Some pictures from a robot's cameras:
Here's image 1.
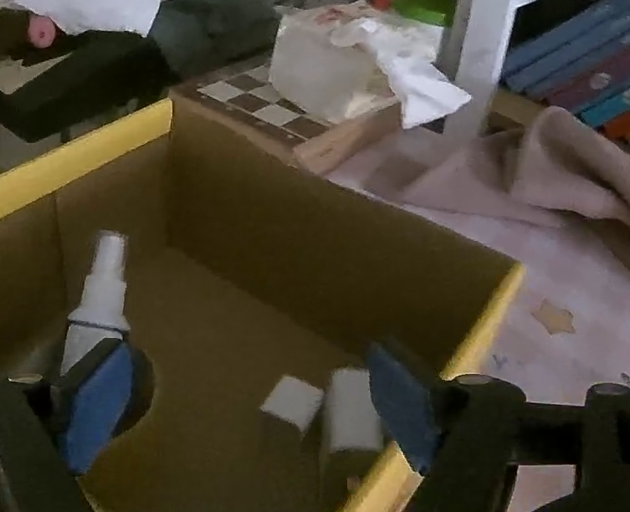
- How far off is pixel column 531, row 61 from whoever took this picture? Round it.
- Its depth is about 64 centimetres.
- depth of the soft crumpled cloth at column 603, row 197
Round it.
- Somewhere near 49 centimetres.
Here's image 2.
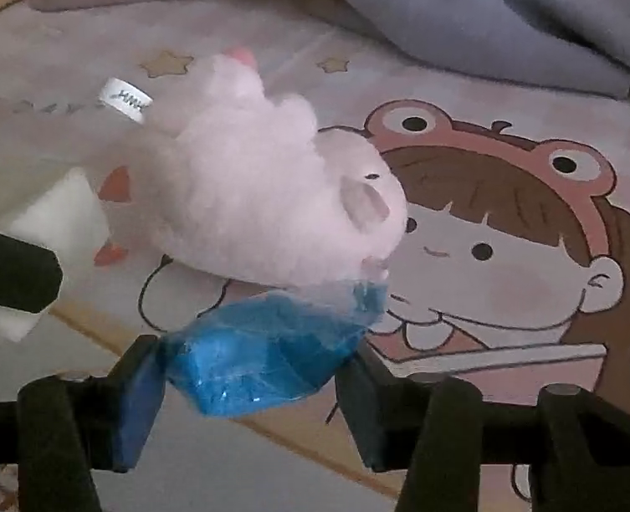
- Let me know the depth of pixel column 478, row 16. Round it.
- I'd say 36 centimetres.
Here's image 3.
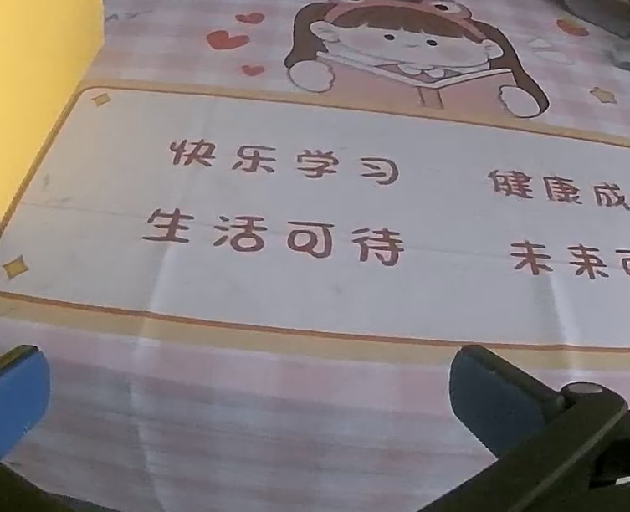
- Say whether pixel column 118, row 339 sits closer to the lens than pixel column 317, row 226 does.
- yes
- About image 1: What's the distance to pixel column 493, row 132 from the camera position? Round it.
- The depth is 64 centimetres.
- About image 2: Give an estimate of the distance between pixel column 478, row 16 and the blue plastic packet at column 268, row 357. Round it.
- approx 30 centimetres
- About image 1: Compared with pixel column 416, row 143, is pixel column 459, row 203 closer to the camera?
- yes
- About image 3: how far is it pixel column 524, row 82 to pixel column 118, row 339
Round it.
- Best guess: 38 centimetres.
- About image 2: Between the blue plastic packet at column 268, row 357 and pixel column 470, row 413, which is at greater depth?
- The blue plastic packet at column 268, row 357 is further away.
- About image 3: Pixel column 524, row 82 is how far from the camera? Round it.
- Maybe 48 centimetres.
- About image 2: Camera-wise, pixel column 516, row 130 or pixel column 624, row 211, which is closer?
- Pixel column 624, row 211, I think.
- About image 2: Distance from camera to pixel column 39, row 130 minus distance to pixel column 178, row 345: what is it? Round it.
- By about 21 centimetres.
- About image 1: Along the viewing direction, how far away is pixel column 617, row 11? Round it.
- I'd say 56 centimetres.
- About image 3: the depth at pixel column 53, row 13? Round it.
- 34 centimetres.
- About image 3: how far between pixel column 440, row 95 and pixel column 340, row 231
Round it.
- 17 centimetres or so.
